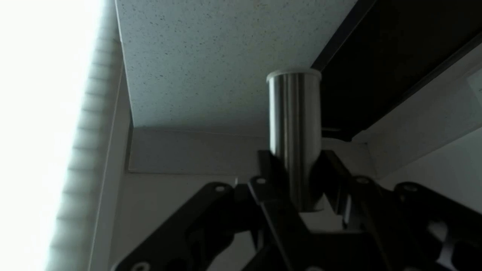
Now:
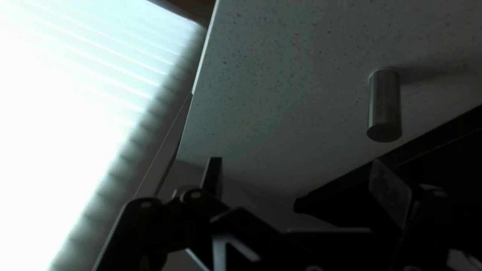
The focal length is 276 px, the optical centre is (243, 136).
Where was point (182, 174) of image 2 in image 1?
[147, 138]
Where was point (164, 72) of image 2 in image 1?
[88, 46]
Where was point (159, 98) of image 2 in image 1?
[93, 75]
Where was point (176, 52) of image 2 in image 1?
[94, 22]
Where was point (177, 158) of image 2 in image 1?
[135, 125]
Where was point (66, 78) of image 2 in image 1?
out of view
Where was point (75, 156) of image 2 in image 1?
[21, 161]
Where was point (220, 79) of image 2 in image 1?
out of view
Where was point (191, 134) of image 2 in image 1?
[138, 84]
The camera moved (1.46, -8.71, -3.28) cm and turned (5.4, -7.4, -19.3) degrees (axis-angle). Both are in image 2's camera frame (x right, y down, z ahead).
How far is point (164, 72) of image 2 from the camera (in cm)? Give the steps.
Same point in image 1: (88, 46)
Lens distortion: small
With the camera's turn undone = (88, 46) rotated by (-5.4, 7.4, 19.3) degrees = (166, 41)
Shift in y = 41 - 72 = -31 px
Pixels from centre = 41 - 136 = -95 px
Depth = (focal length * move down - pixels from centre * move ahead) / shift = (276 * (-8.71) - (-95) * (-3.28)) / (-31) = (-2403.96 - 311.6) / (-31) = -2715.56 / (-31) = 87.6 cm
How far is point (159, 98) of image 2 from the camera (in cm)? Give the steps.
Same point in image 1: (93, 75)
Lens distortion: small
With the camera's turn undone = (93, 75) rotated by (-5.4, 7.4, 19.3) degrees = (160, 67)
Shift in y = 67 - 98 = -31 px
Pixels from centre = 67 - 136 = -69 px
Depth = (focal length * move down - pixels from centre * move ahead) / shift = (276 * (-8.71) - (-69) * (-3.28)) / (-31) = (-2403.96 - 226.32) / (-31) = -2630.28 / (-31) = 84.8 cm
